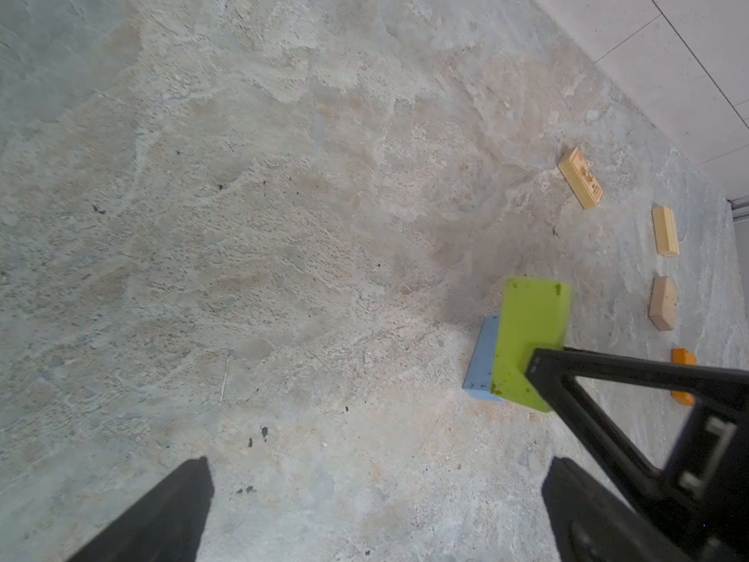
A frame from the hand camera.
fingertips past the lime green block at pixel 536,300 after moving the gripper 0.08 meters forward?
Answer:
no
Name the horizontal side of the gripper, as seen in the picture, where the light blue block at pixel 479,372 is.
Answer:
right
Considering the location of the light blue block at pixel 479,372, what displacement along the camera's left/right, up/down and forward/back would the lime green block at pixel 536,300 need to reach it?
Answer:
left 0.009 meters; down 0.056 meters; forward 0.077 meters
